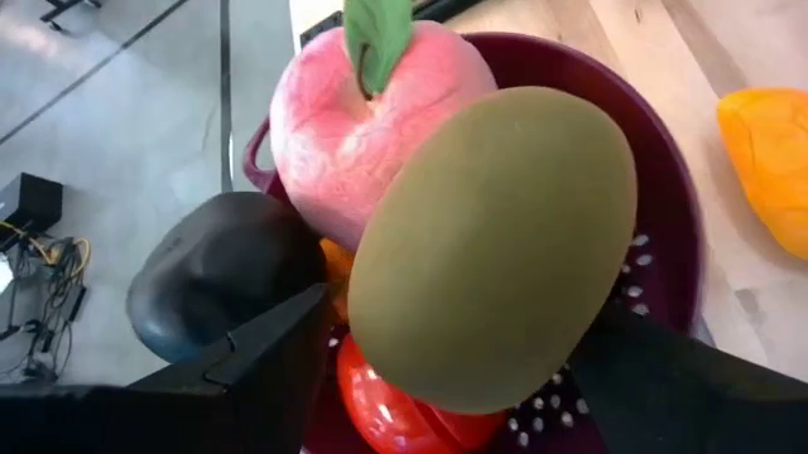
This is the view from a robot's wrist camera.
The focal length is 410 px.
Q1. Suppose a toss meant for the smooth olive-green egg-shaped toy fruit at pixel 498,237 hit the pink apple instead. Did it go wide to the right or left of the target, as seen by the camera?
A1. left

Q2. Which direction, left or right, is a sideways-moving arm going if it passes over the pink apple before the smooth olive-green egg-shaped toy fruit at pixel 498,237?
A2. right

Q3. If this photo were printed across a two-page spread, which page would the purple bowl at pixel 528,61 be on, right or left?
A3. right

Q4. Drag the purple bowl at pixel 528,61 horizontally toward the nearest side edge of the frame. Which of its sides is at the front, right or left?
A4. right

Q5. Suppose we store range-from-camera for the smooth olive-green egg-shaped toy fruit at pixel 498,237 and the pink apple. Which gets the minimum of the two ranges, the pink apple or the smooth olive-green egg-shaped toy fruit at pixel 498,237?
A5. the smooth olive-green egg-shaped toy fruit

